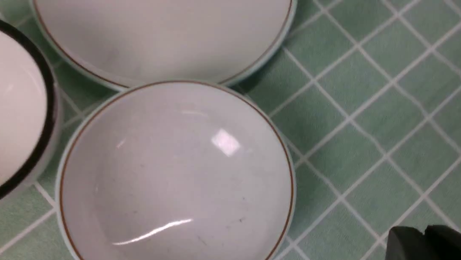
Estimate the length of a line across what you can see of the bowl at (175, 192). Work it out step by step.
Real size ≈ 14.1 cm
Edges: (55, 193), (295, 193)
Size in the image = 295 - 55 = 240 px
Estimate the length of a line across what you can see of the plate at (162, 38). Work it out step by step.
Real size ≈ 15.6 cm
Edges: (50, 45), (280, 45)
Size in the image = 280 - 50 = 230 px
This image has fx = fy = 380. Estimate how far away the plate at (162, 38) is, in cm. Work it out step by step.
Depth = focal length * real size / size in the image = 380 * 15.6 / 230 = 25.8 cm
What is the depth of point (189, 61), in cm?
27.7
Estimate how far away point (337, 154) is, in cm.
28.8
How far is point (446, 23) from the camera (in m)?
0.343
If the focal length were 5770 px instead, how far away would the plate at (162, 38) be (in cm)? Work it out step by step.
Depth = focal length * real size / size in the image = 5770 * 15.6 / 230 = 391.4 cm
